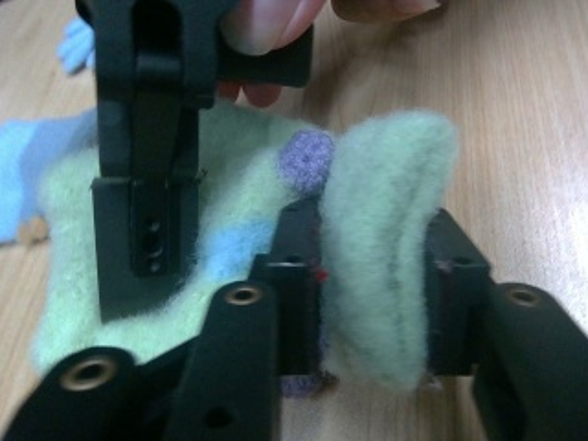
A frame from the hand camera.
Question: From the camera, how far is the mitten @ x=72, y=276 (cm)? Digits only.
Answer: 10.8

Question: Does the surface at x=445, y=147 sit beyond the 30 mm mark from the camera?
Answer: yes

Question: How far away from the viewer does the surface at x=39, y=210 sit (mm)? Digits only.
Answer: 187

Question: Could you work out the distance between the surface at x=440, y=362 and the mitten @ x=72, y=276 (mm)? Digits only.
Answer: 93

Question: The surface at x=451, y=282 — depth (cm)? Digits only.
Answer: 7.1

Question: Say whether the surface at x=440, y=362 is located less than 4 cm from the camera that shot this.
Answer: no

